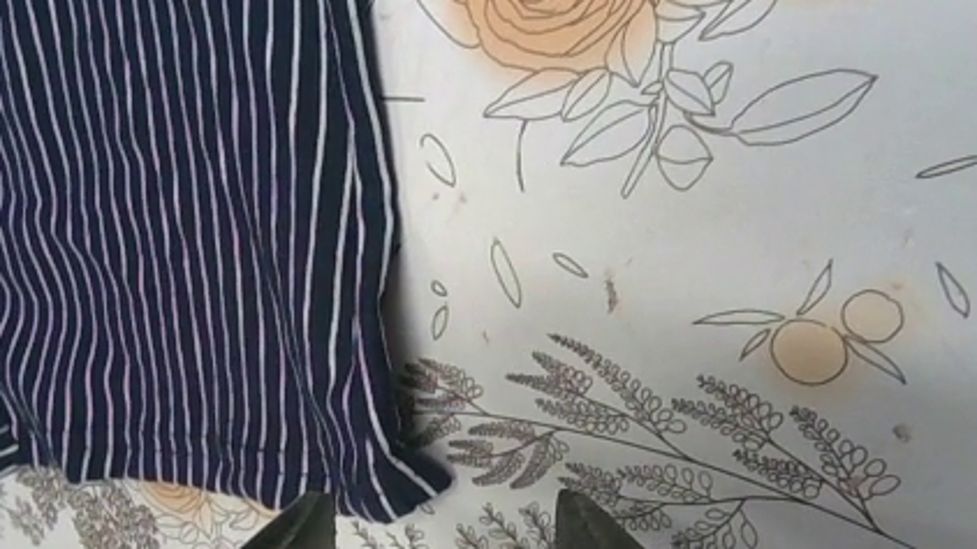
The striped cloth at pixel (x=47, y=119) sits 6.3 inches from the gripper's fingertips.
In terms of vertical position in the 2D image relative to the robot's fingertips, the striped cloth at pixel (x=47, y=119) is further up.
